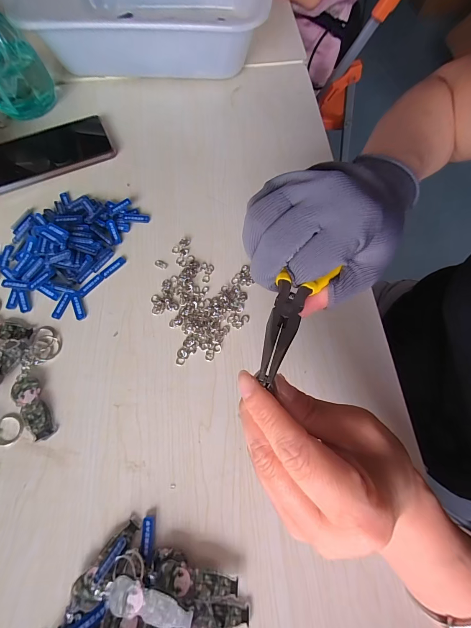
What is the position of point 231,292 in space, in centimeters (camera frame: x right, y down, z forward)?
(-0.6, -2.3, 31.3)

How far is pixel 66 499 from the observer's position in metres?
0.25

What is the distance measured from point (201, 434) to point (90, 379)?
117mm

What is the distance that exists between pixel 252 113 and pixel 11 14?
1.540ft

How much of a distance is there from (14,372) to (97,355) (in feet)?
0.25

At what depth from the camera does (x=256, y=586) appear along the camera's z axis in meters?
0.23

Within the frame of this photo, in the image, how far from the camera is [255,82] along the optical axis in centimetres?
43.4

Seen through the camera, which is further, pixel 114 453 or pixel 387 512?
pixel 114 453

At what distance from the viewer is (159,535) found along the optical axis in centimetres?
24.2

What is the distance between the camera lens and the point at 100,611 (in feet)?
0.72

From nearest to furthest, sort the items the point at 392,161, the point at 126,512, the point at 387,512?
the point at 387,512, the point at 392,161, the point at 126,512

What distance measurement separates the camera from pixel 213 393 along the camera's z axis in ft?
0.92

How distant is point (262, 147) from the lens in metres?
0.40

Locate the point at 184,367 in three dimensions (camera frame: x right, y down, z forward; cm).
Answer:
(-5.0, 5.0, 28.6)

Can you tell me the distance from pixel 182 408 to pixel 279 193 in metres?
0.20

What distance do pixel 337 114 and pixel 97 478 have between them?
102.0 centimetres

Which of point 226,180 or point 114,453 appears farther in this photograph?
point 226,180

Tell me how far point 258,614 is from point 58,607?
0.15 meters

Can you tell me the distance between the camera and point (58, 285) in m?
0.30

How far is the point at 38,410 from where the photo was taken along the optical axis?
0.868 feet

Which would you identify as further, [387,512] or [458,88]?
[458,88]

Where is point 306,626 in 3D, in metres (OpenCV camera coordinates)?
(0.050, 0.221, 0.225)

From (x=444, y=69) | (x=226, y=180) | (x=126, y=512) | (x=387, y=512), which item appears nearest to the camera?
(x=387, y=512)
